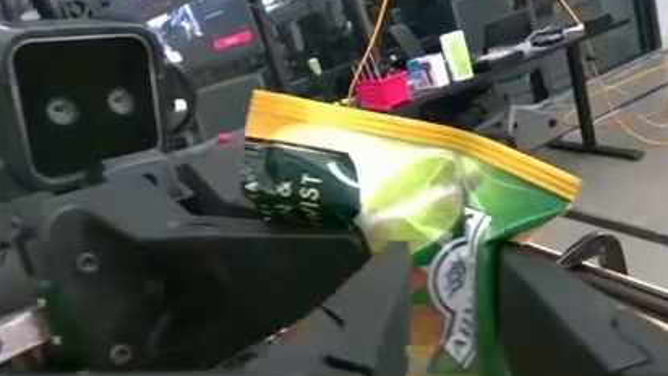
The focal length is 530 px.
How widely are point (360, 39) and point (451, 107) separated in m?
1.387

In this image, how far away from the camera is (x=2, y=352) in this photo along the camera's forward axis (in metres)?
0.134

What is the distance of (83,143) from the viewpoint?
0.172 m

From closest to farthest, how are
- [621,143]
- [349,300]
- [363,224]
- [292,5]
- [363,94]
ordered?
[349,300]
[363,224]
[363,94]
[621,143]
[292,5]

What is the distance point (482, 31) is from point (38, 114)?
2763 millimetres

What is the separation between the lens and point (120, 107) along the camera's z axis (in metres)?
0.178

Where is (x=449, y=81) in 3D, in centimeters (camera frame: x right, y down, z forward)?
(54.6, -49.8, 239.1)

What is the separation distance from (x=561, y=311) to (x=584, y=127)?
3.446 m

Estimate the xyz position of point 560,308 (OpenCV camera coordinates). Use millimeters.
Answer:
(32, 17, 70)

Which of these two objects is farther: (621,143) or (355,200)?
(621,143)

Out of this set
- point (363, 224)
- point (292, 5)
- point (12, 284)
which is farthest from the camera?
point (292, 5)

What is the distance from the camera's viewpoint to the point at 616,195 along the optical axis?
8.177 feet

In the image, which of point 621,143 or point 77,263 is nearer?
point 77,263

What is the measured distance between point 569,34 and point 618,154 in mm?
814

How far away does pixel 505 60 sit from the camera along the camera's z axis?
2.453m

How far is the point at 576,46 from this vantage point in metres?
2.834

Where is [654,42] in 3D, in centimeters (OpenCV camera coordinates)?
(301.7, -137.2, 450.9)

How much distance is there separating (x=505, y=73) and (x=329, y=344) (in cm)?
260.9

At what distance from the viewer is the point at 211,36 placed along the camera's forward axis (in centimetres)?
98.3

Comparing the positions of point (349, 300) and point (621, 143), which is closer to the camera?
point (349, 300)

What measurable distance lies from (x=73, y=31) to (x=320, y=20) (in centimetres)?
387.2

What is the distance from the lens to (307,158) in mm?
121

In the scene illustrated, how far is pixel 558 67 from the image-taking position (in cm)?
433.9
